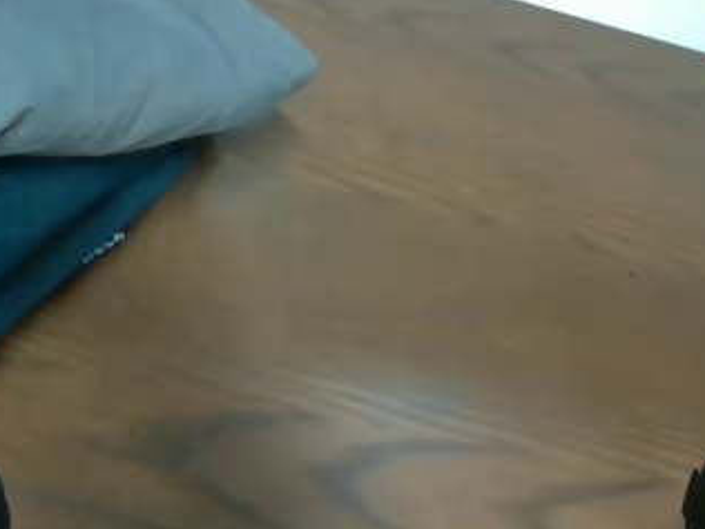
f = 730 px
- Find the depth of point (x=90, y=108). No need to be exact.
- 12 in
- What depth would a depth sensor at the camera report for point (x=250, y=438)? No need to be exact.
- 16 in
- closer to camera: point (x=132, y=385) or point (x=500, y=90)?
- point (x=132, y=385)
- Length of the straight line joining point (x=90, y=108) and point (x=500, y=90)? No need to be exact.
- 17 in
